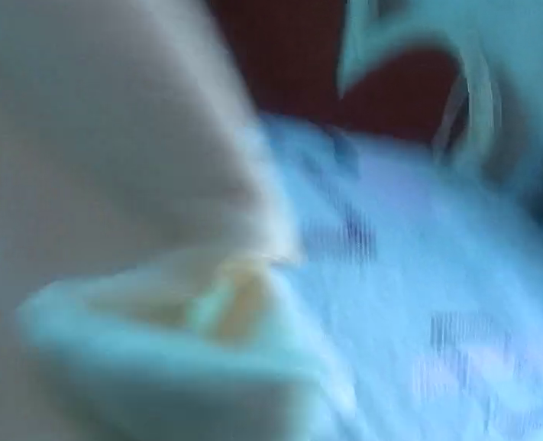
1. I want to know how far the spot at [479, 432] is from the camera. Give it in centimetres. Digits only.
33.0
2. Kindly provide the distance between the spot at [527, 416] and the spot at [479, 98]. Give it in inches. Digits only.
29.8
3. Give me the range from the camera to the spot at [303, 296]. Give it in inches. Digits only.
14.3
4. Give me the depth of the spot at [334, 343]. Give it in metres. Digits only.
0.335
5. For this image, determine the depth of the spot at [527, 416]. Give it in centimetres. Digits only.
37.6
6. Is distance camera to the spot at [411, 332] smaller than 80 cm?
Yes.
